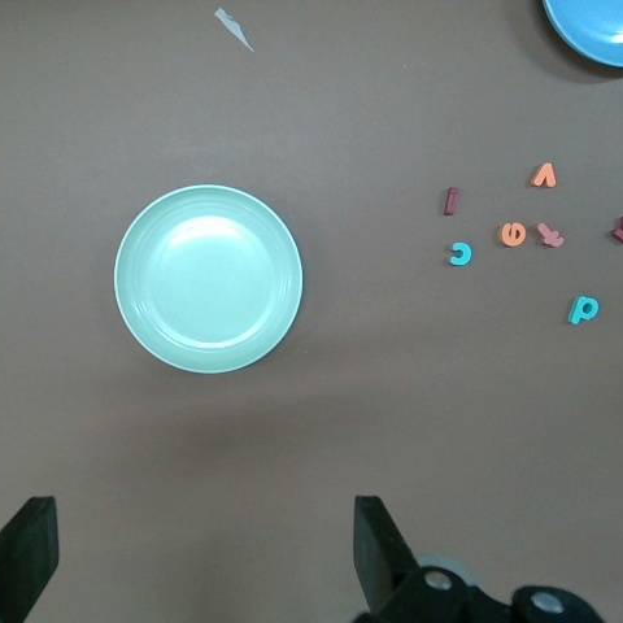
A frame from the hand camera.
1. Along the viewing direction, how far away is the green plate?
54.6 cm.
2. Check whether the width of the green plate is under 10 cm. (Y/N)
N.
